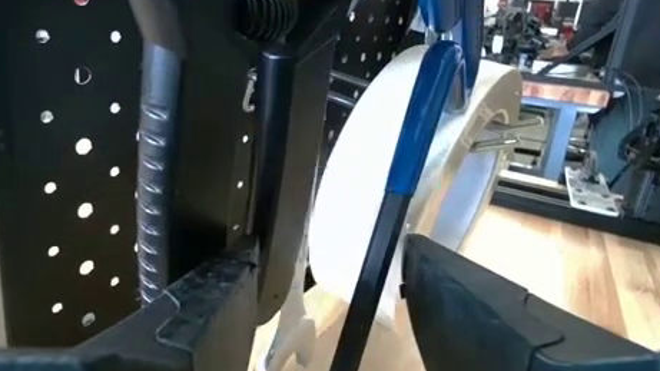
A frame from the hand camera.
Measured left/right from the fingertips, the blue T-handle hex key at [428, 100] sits 0.017 metres to the right.
